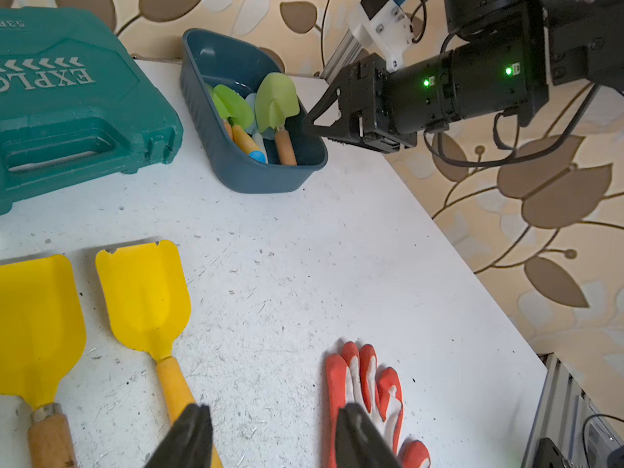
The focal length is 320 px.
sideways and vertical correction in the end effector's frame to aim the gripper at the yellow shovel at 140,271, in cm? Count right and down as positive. [-12.0, 6.6]
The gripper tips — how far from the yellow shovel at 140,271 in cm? 22.6
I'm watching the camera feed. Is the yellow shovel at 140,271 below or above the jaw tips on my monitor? above
